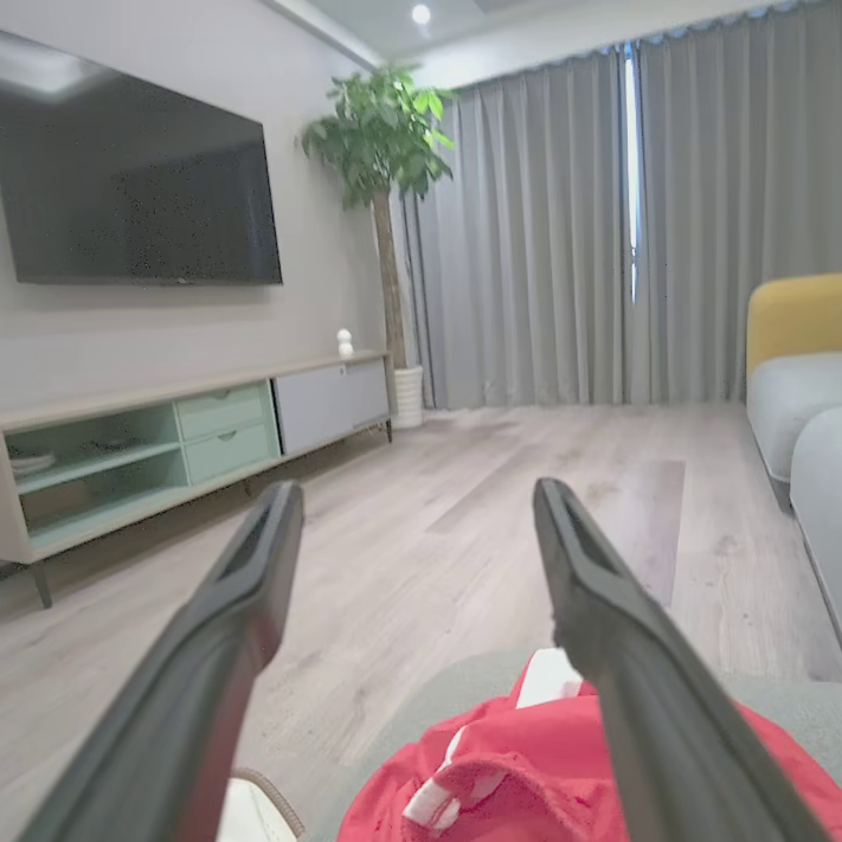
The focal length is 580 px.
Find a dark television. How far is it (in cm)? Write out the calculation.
Position in the image: (130, 178)
Endpoints: (127, 282), (129, 74)
Apparent span = sqrt((129 - 127)**2 + (282 - 74)**2) = 208 px
True span ~ 73.4 cm
Depth = focal length * true span / apparent span = 580 * 73.4 / 208 = 204.7 cm
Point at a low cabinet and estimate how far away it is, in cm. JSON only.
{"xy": [130, 450], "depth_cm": 183.0}
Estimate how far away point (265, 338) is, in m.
2.76
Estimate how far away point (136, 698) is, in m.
0.06
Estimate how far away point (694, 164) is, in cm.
316.3
